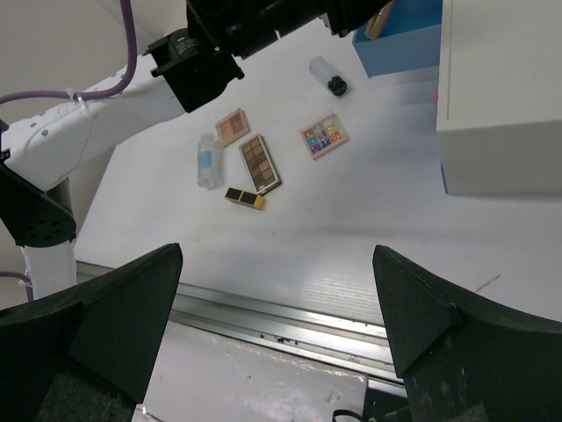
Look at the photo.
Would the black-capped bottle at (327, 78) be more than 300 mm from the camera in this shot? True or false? true
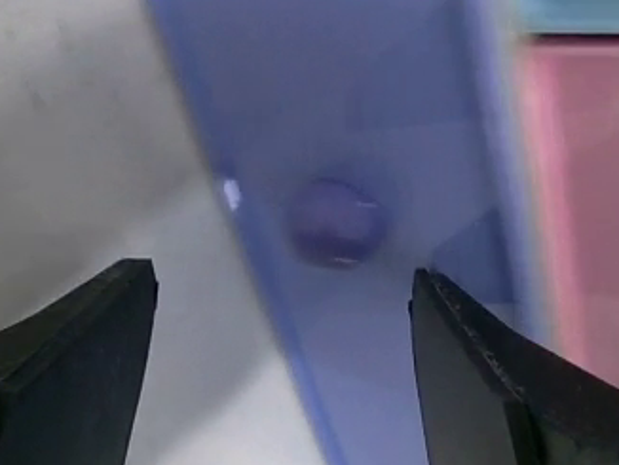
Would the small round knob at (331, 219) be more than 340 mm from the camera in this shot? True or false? false
